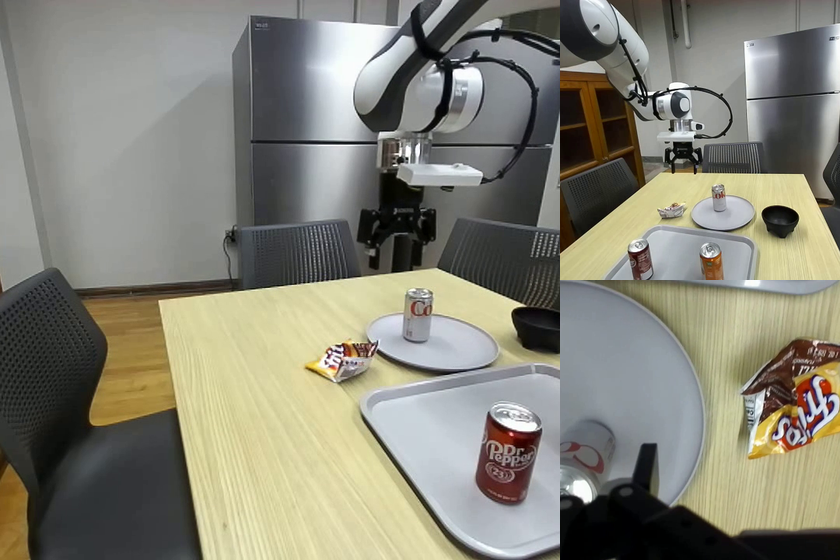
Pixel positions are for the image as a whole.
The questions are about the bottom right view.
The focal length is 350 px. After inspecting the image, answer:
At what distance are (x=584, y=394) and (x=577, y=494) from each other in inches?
4.67

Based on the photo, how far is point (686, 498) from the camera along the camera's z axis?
381 mm

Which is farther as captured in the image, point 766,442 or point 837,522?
point 837,522

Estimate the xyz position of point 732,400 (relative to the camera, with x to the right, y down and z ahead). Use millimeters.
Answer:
(33, -20, 356)

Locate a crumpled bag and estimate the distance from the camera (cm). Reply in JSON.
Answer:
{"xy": [812, 410], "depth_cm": 34.3}

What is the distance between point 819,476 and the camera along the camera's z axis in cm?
38.9

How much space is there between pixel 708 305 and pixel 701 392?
81 mm

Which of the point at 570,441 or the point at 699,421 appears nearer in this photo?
the point at 570,441

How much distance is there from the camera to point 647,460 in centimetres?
13.8

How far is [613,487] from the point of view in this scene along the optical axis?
117 mm

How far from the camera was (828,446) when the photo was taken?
38.0cm

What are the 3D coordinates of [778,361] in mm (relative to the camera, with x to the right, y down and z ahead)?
(65, -49, 293)

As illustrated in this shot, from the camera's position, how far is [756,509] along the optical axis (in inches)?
15.47

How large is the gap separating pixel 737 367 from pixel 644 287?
116mm

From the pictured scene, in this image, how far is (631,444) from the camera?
0.354m

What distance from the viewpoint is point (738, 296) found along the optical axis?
0.328 m

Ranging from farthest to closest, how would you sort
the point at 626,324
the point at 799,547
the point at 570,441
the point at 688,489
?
the point at 688,489
the point at 626,324
the point at 570,441
the point at 799,547

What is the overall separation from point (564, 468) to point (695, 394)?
143mm
